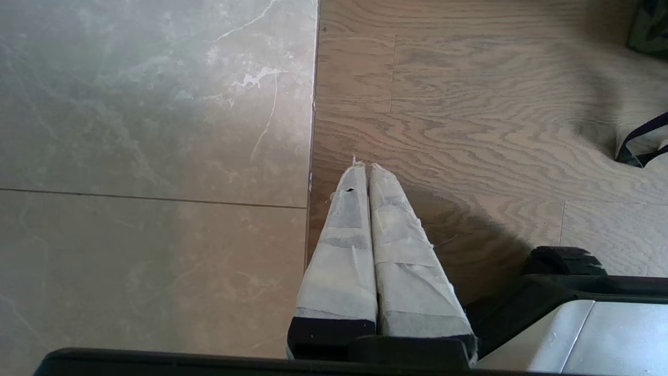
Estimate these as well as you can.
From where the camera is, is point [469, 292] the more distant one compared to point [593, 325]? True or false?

True.

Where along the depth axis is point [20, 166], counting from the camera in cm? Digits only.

60.8

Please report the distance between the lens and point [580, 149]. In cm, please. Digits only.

56.8

